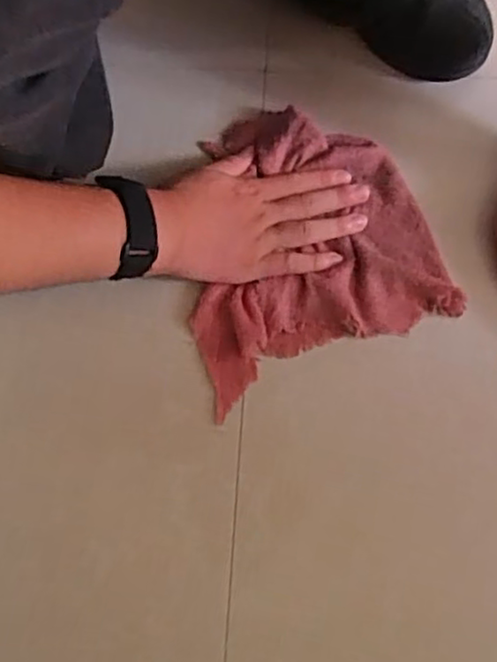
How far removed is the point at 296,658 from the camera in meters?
0.464

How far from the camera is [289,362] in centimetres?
52.3

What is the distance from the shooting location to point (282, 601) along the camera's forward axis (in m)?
0.476

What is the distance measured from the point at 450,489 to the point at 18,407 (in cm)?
34.2

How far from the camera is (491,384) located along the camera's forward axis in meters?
0.528

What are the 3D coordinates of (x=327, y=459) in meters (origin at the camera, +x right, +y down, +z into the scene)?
(0.060, 0.098, 0.510)

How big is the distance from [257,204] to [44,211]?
19.3 cm

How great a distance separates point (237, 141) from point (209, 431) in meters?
0.251

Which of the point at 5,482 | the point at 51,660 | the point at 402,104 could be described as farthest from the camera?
the point at 402,104

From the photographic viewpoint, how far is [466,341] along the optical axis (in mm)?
533

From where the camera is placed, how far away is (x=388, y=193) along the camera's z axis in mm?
561

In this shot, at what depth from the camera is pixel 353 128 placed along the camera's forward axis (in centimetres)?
60.6

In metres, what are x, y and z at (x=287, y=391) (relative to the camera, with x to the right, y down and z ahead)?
(0.030, 0.047, 0.520)

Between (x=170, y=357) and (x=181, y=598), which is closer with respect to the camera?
(x=181, y=598)

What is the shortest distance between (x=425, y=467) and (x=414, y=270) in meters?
0.155

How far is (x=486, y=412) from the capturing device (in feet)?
1.713

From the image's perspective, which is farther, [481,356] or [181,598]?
[481,356]

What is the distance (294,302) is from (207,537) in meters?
0.192

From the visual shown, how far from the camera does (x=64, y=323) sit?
0.547 m

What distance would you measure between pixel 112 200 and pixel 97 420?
177mm

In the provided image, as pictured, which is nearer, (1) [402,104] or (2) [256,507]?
(2) [256,507]

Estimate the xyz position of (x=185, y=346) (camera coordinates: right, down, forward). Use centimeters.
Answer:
(-5.0, 1.2, 53.2)

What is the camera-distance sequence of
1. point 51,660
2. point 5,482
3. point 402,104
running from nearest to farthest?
point 51,660 → point 5,482 → point 402,104
